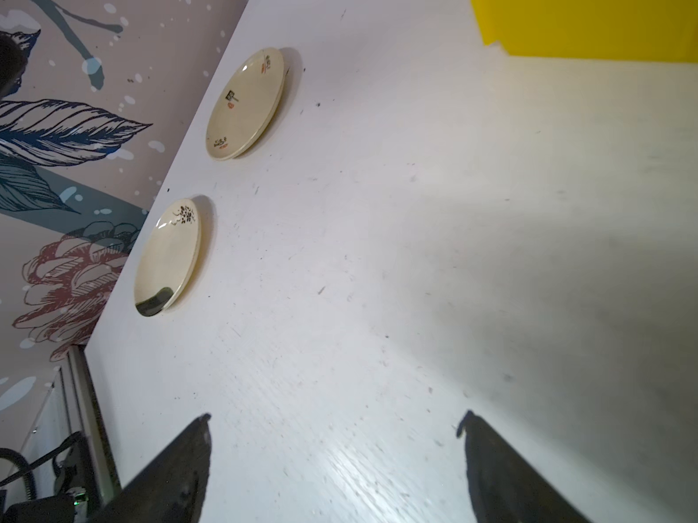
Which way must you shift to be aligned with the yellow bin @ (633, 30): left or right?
right
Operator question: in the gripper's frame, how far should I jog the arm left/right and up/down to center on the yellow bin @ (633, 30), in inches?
right 5.6 in, then up 4.6 in
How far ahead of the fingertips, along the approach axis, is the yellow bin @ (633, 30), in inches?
4.5 in
